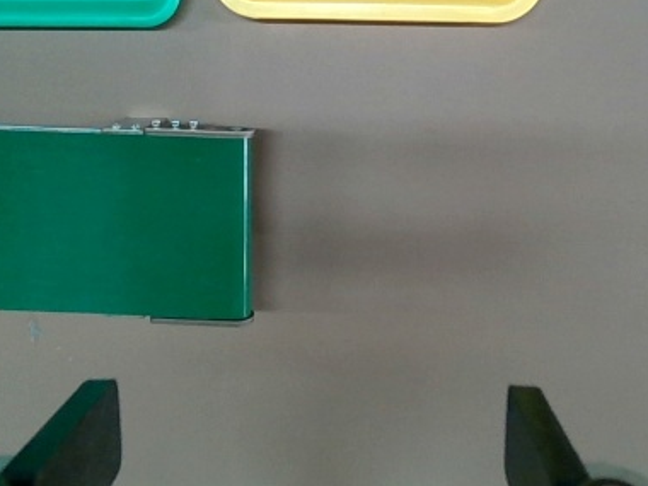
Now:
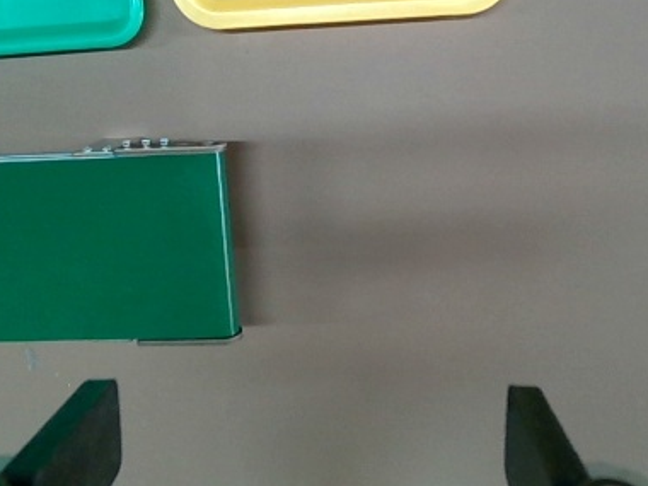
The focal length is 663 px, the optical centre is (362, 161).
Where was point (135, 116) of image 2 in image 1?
[161, 97]
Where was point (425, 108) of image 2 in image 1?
[446, 110]
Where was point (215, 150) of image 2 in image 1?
[244, 136]
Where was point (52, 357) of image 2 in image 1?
[55, 330]
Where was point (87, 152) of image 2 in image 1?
[116, 129]
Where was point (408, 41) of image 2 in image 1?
[435, 44]
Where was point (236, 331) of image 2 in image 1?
[248, 315]
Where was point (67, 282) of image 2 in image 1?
[85, 255]
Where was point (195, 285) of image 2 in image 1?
[212, 267]
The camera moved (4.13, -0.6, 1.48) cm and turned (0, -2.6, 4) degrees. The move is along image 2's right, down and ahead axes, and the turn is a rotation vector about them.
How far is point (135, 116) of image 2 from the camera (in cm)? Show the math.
In image 1: (161, 97)
Lens distortion: small
With the camera's turn undone = (161, 97) rotated by (0, 2.6, -4) degrees = (190, 111)
Disparity in x = 190 - 135 = 55 px
Pixels from centre = 190 - 362 = -172 px
Depth = (focal length × move right - pixels from centre × move ahead) / disparity = (663 × 4.13 - (-172) × 1.48) / 55 = (2738.19 - (-254.56)) / 55 = 2992.75 / 55 = 54.4 cm
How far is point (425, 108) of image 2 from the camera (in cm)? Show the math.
In image 1: (446, 110)
Lens distortion: small
With the camera's turn undone = (446, 110) rotated by (0, 2.6, -4) degrees = (473, 103)
Disparity in x = 473 - 425 = 48 px
Pixels from centre = 473 - 362 = 111 px
Depth = (focal length × move right - pixels from centre × move ahead) / disparity = (663 × 4.13 - 111 × 1.48) / 48 = (2738.19 - 164.28) / 48 = 2573.91 / 48 = 53.6 cm
